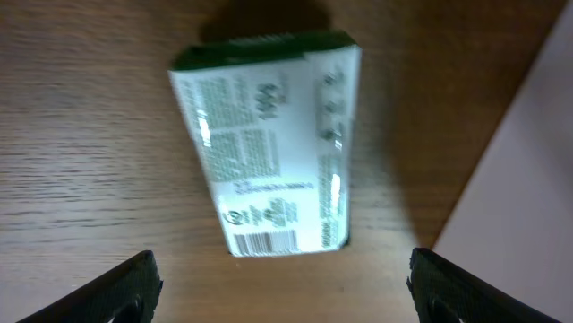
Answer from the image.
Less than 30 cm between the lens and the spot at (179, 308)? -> Yes.
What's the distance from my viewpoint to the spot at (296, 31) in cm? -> 10.3 cm.
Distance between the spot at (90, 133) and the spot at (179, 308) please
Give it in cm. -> 13.6 cm.
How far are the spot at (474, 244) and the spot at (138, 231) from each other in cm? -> 17.3 cm.
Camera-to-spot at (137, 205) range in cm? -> 14.4 cm.
